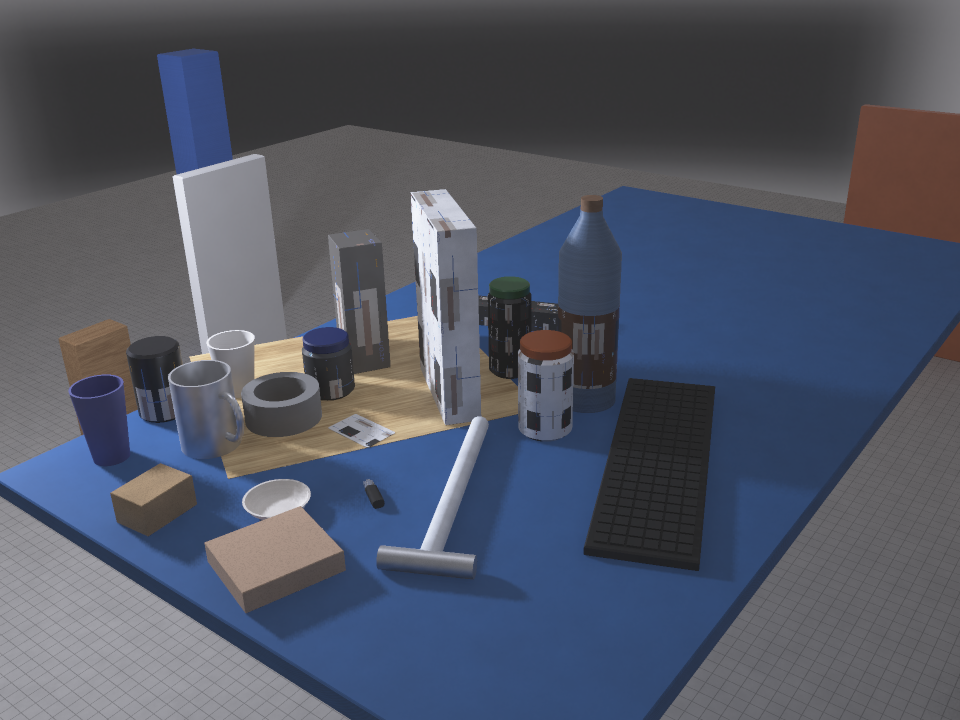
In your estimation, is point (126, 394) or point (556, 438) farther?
point (126, 394)

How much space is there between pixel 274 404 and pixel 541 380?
0.378 meters

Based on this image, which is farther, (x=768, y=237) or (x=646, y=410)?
(x=768, y=237)

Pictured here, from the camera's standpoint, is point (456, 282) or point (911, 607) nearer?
point (456, 282)

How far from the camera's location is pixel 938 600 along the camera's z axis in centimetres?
238.2

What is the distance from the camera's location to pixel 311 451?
4.316 ft

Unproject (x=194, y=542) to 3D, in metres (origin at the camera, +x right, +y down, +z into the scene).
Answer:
(-0.340, 0.217, 1.136)

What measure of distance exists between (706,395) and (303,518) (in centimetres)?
62.2

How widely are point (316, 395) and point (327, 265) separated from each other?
3.365m

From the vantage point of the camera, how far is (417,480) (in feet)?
4.086

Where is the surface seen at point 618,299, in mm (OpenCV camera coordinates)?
(195, -85, 1344)

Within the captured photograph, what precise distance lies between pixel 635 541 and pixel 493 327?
482 millimetres

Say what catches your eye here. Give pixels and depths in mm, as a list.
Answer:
- bottle (591, 306): 1322 mm

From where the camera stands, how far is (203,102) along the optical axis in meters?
3.405

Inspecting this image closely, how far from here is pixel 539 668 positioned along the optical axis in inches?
36.94

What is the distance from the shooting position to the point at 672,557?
3.503 ft

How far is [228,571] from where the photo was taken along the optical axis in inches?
40.95

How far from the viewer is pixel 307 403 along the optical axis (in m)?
1.354
